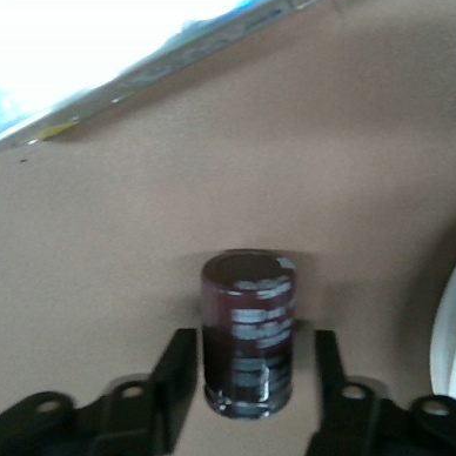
Drag the silver metal plate at pixel (115, 6) horizontally toward the nearest side edge of the frame. Which of its sides is at the front, left or right? Answer: Left
Looking at this photo directly, which side of the picture is the silver metal plate at pixel (115, 6) on, left or right? Answer: Left
